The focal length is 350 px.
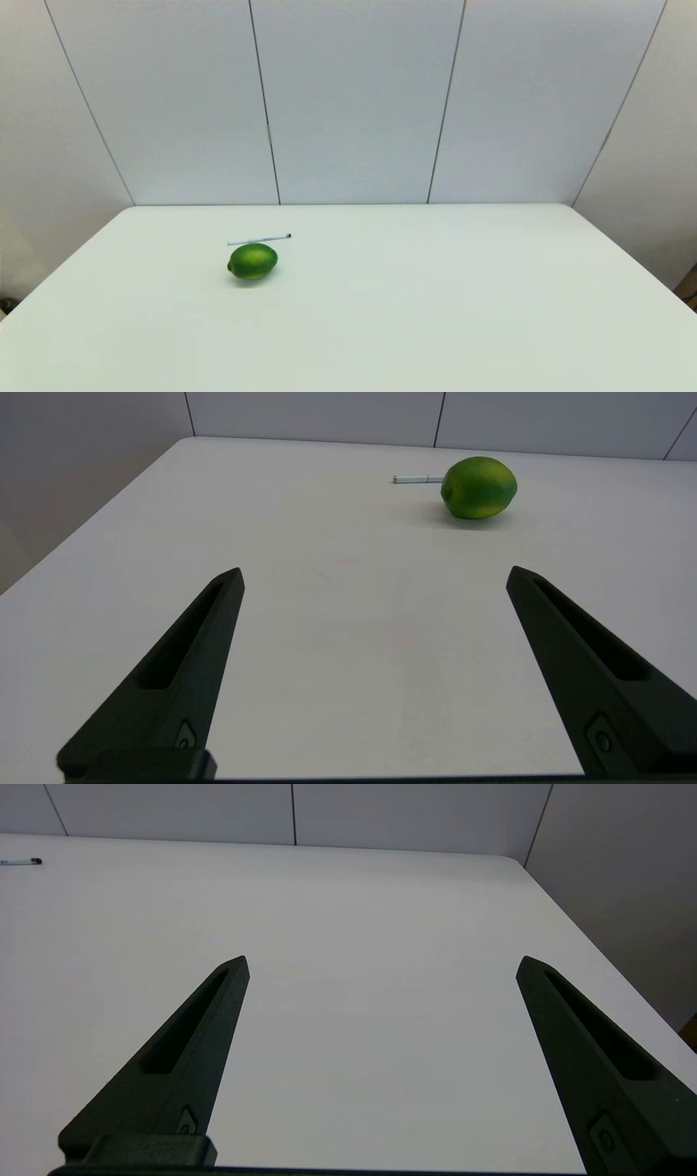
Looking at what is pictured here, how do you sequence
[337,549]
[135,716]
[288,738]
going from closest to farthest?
1. [135,716]
2. [288,738]
3. [337,549]

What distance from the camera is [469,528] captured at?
394 millimetres

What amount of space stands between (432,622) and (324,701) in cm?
10.8

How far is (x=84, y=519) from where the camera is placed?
683 millimetres

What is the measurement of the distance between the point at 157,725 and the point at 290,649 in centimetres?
18.8

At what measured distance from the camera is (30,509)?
67.2 centimetres

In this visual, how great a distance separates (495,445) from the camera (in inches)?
23.43

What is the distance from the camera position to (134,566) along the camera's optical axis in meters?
0.32

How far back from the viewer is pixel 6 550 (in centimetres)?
73.5

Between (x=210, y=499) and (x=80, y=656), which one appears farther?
(x=210, y=499)

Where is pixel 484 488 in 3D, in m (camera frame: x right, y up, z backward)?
(0.137, 0.110, -0.367)

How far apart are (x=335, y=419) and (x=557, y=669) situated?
570mm

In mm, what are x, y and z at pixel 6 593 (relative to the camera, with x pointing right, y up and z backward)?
(-280, -1, -281)

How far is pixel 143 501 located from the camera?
408mm

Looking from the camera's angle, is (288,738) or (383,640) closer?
(288,738)

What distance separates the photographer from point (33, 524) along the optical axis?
692 mm

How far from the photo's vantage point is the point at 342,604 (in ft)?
0.95

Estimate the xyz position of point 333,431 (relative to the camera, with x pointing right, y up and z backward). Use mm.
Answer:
(-34, 267, -581)

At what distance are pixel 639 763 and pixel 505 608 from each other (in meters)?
0.24

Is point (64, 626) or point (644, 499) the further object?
point (644, 499)

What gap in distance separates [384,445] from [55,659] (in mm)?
525

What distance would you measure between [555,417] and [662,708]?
64.6cm

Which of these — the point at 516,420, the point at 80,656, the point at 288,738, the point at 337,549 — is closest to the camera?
the point at 288,738
